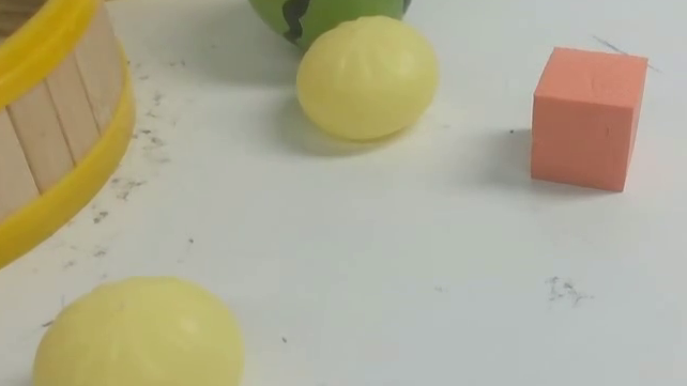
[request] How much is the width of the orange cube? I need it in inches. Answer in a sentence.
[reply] A grasp on the orange cube requires a jaw opening of about 1.4 inches.
